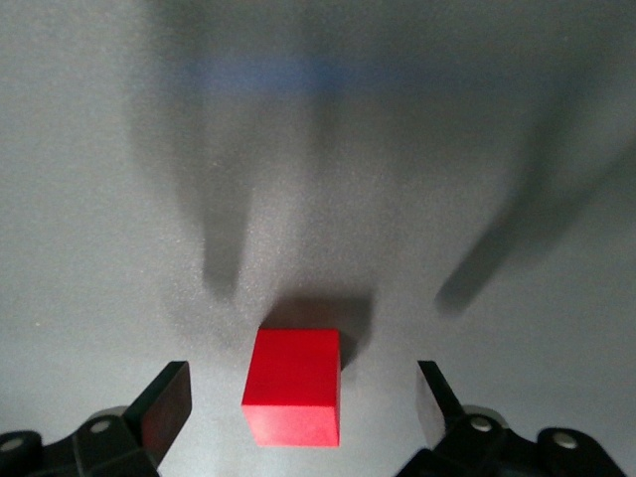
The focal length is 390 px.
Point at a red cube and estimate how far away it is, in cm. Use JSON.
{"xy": [290, 404], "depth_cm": 14.1}
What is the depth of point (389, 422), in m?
0.222
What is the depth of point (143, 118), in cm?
11.1
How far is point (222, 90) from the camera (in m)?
0.104
